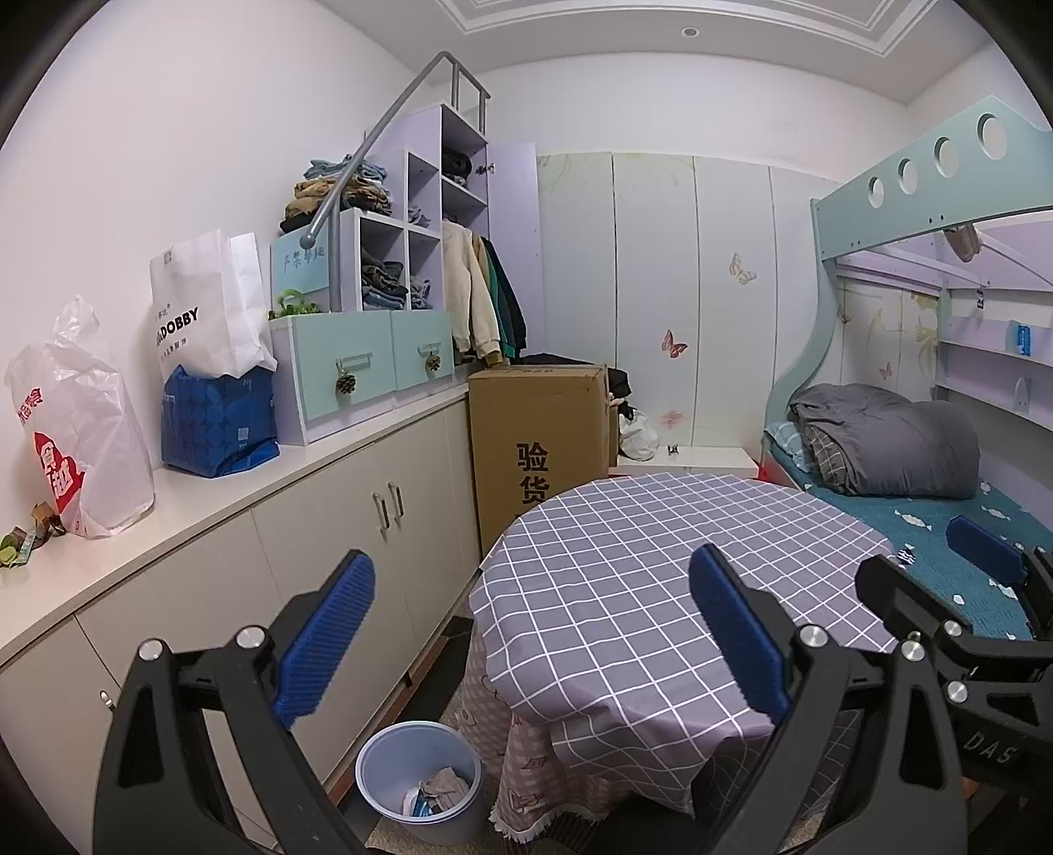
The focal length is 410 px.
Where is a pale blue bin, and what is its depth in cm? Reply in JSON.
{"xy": [403, 755], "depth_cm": 64.7}
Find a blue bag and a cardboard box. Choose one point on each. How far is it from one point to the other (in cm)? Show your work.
Blue bag: pixel (217, 425), depth: about 62.2 cm
Cardboard box: pixel (539, 419), depth: about 131.0 cm
Offset across the image: about 64.5 cm
Depth offset = 131.0 - 62.2 = 68.8 cm
Total distance = sqrt(offset across the image^2 + depth offset^2) = sqrt(64.5^2 + 68.8^2) = 94.3 cm
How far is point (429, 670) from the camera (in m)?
1.11
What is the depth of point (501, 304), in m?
1.54
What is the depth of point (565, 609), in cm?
40.3
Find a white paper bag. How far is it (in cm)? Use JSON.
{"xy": [210, 301], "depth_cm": 57.7}
